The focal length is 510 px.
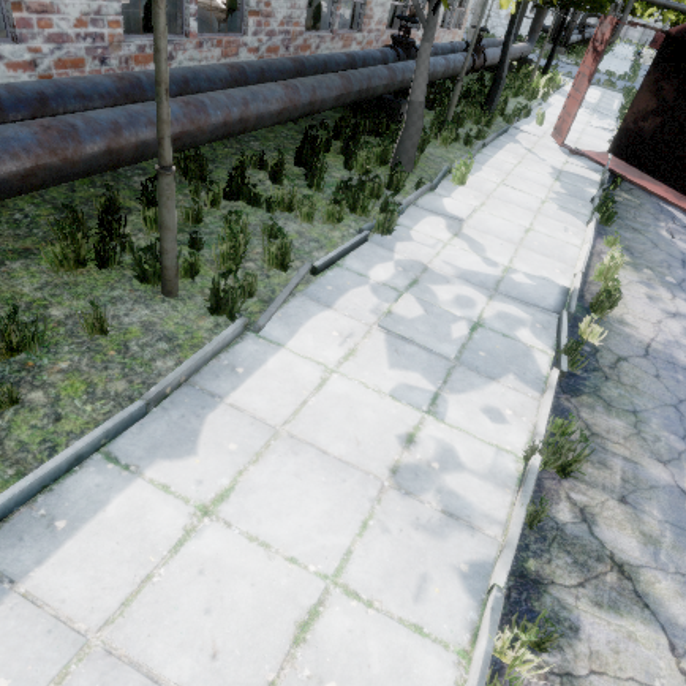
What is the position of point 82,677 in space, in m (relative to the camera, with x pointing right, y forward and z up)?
(-1.38, 2.55, -1.78)

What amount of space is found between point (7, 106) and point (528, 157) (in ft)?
38.8

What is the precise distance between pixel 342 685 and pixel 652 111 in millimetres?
16556

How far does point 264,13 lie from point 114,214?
328 inches

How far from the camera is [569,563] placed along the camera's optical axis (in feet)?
12.1

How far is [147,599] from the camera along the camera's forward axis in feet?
9.60

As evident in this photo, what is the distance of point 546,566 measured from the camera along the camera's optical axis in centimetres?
362

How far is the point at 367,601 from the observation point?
10.4 feet

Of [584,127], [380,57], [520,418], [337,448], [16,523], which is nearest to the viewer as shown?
[16,523]

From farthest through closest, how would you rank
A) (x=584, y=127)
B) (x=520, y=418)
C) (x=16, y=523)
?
1. (x=584, y=127)
2. (x=520, y=418)
3. (x=16, y=523)

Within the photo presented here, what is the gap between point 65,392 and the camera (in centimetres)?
415

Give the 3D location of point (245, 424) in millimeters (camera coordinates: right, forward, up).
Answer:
(-815, 4233, -702)

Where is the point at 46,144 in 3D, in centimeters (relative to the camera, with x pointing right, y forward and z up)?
(-277, 504, 182)

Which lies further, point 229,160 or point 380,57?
point 380,57

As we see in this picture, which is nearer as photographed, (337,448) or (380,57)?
(337,448)

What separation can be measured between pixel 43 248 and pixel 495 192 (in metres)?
8.38

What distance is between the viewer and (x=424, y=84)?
32.1 ft

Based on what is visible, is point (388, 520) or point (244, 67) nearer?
point (388, 520)

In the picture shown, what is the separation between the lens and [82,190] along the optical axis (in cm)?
710

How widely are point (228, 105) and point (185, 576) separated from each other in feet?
20.5

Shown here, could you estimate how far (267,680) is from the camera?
8.71 ft

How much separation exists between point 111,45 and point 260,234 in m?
4.97

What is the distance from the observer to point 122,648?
268 cm
